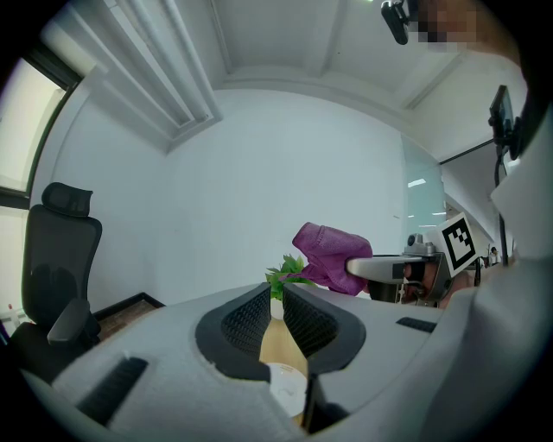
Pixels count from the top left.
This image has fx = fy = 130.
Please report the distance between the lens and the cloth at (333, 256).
157 mm or so.
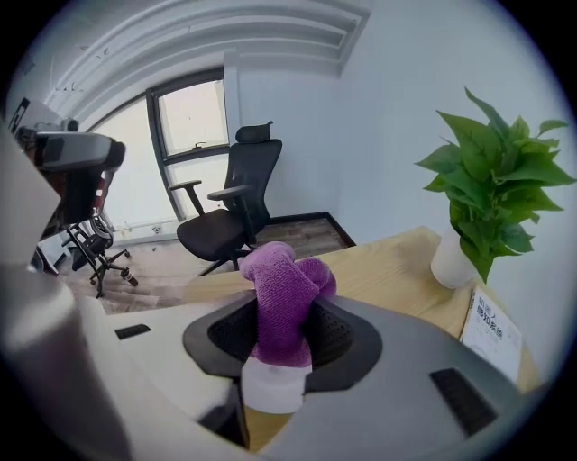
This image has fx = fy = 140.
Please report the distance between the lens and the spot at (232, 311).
64 mm or so.
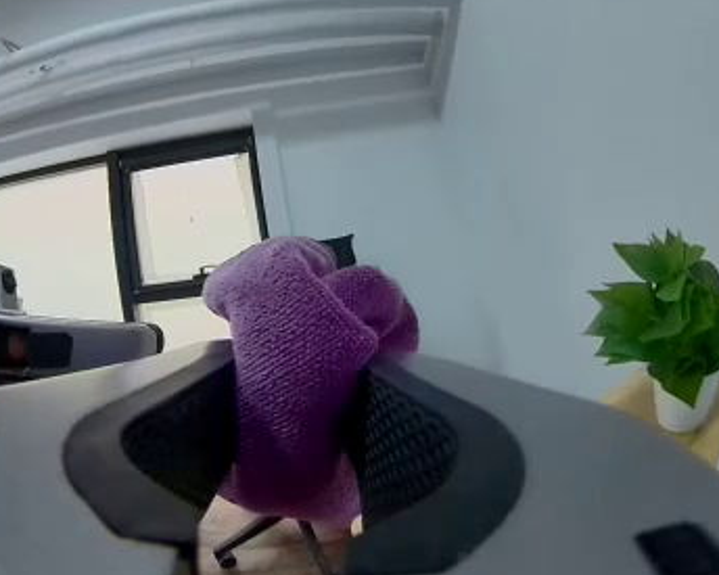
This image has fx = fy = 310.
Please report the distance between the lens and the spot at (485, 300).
1738 mm or so.
